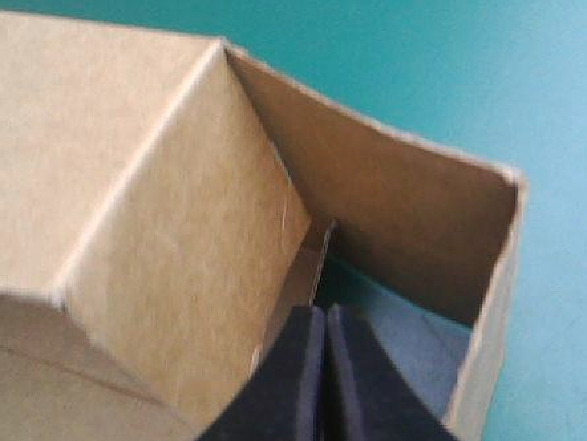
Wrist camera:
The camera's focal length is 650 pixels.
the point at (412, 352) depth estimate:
342 mm
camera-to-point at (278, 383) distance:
91 mm
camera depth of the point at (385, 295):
355 mm
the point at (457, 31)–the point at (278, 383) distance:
348 mm
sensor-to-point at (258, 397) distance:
88 mm
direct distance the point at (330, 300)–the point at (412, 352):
51 mm
